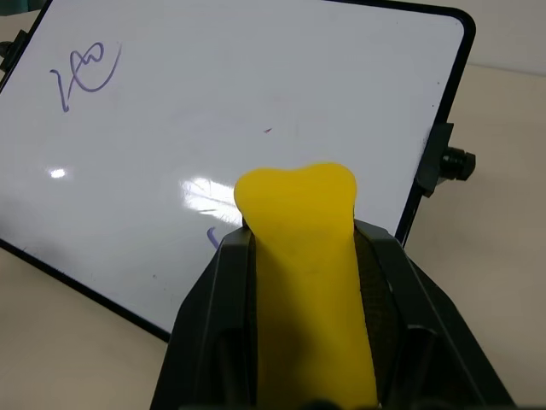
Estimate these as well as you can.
Query: Depth reading at the surface at (291, 326)?
Result: 0.085 metres or so.
Query: Need depth of the surface at (125, 211) from the camera.
Result: Close to 0.191 metres.
Query: What is the depth value of the surface at (59, 84)?
Result: The camera is 0.225 metres from the surface at (59, 84).
Query: Report the depth value at the surface at (286, 384).
Result: It's 0.080 metres away.
Query: Is it more than 0.1 metres from the camera to the surface at (119, 99)?
Result: yes
Query: What's the z-distance of the surface at (392, 191) from the camera?
Result: Around 0.164 metres.
